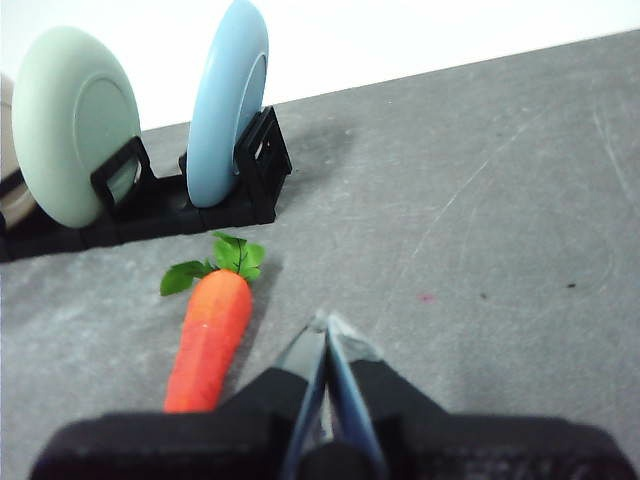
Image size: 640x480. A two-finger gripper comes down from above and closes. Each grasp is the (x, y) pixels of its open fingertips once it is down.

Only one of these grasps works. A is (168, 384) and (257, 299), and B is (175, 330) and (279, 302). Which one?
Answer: B

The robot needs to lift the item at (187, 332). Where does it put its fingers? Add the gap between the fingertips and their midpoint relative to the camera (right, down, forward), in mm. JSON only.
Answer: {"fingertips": [[176, 325], [263, 353]], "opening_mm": 82, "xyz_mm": [-75, 68, 306]}

